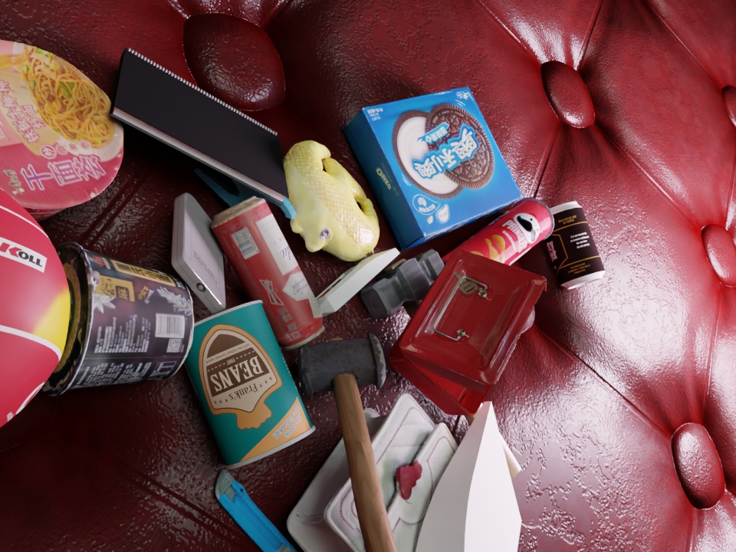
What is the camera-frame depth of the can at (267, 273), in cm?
78.8
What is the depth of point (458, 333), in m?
0.79
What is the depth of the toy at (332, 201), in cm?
88.6
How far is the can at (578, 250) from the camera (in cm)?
113.2
